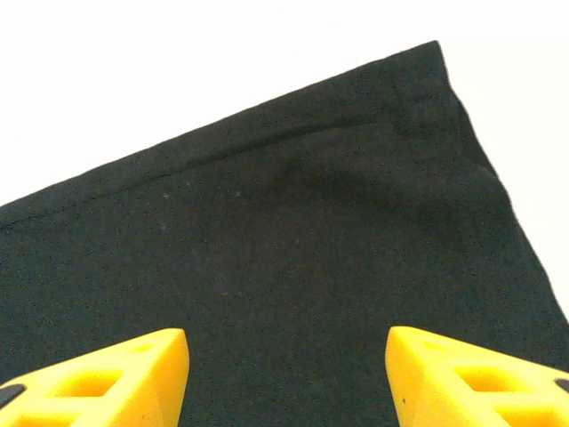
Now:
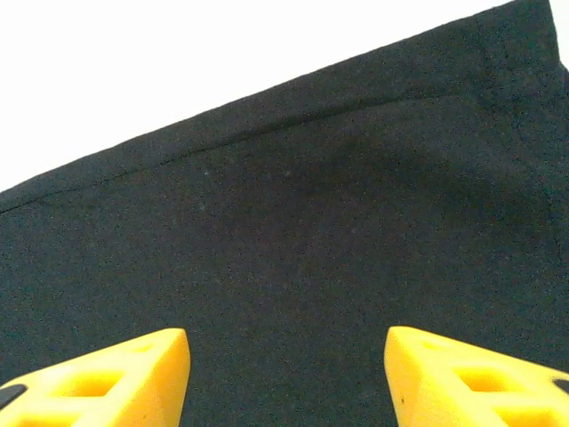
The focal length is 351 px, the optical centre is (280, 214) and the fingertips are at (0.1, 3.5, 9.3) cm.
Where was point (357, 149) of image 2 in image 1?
[296, 170]
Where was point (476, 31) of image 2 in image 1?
[388, 70]
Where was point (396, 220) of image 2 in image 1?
[331, 230]
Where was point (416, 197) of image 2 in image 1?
[346, 210]
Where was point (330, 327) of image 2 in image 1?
[288, 328]
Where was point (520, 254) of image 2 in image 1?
[434, 255]
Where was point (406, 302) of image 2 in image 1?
[347, 302]
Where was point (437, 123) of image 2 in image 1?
[361, 147]
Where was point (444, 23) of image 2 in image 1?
[363, 64]
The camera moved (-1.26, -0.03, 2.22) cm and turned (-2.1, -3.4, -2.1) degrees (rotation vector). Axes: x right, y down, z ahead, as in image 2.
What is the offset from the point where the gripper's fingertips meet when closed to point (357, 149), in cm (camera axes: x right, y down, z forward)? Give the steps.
Match in image 1: (296, 170)
Lens distortion: small
Corrected for the turn = (296, 170) rotated by (2.1, 3.4, 2.1) degrees = (319, 158)
Shift in x = 319 - 357 = -38 px
Pixels from centre = 319 - 280 = 39 px
Depth = (focal length * move right - pixels from centre * move ahead) / shift = (351 * (-1.26) - 39 * 2.22) / (-38) = (-442.26 - 86.58) / (-38) = -528.84 / (-38) = 13.9 cm
Right of the camera = (x - centre x) * depth / focal length = (357 - 280) * 13.9 / 351 = 3.0 cm
Down from the camera = (y - centre y) * depth / focal length = (149 - 214) * 13.9 / 351 = -2.6 cm
From the fingertips = (right, down, depth) - fingertips = (3.0, -2.6, 13.9) - (0.1, 3.5, 9.3) = (2.9, -6.1, 4.6) cm
Between the fingers? no
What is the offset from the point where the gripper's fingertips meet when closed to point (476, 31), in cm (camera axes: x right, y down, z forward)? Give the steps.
Match in image 1: (388, 70)
Lens distortion: small
Corrected for the turn = (388, 70) rotated by (2.1, 3.4, 2.1) degrees = (419, 56)
Shift in x = 419 - 476 = -57 px
Pixels from centre = 419 - 280 = 139 px
Depth = (focal length * move right - pixels from centre * move ahead) / shift = (351 * (-1.26) - 139 * 2.22) / (-57) = (-442.26 - 308.58) / (-57) = -750.84 / (-57) = 13.2 cm
Right of the camera: about 7.5 cm
Down from the camera: about -7.0 cm
From the fingertips = (right, down, depth) - fingertips = (7.5, -7.0, 13.2) - (0.1, 3.5, 9.3) = (7.4, -10.5, 3.9) cm
Between the fingers? no
